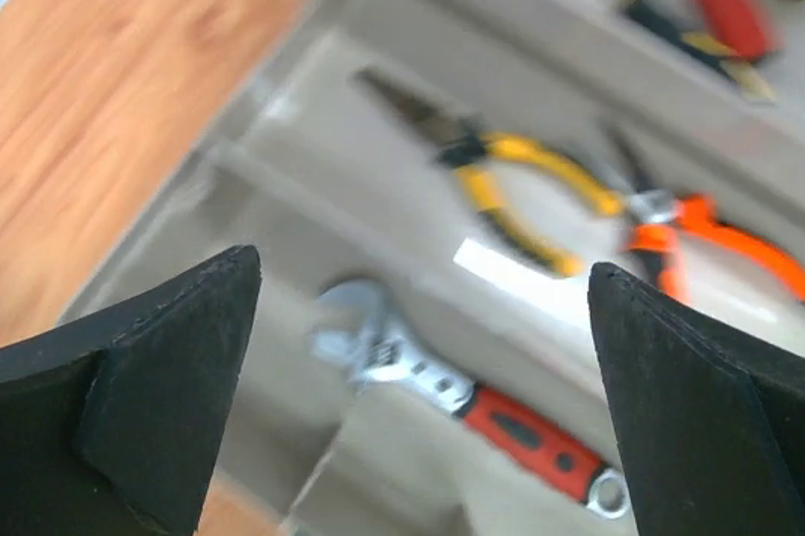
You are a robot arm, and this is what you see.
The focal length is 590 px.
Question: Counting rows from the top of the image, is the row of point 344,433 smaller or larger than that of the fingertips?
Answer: Larger.

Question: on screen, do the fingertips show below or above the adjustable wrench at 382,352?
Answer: Above.

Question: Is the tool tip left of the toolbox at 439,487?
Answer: Yep.

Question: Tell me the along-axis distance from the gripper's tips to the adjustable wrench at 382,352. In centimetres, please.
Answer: 9.6

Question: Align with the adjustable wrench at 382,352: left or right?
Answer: left

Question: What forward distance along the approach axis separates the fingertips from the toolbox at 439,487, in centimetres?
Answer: 2.2

